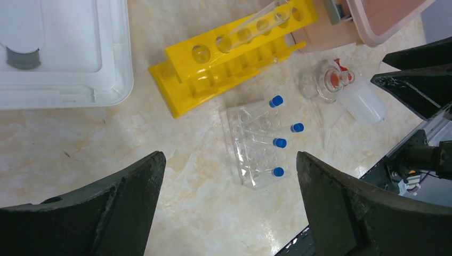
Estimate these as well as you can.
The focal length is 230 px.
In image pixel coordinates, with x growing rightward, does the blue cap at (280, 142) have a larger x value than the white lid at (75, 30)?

yes

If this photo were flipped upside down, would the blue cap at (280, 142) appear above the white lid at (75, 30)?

yes

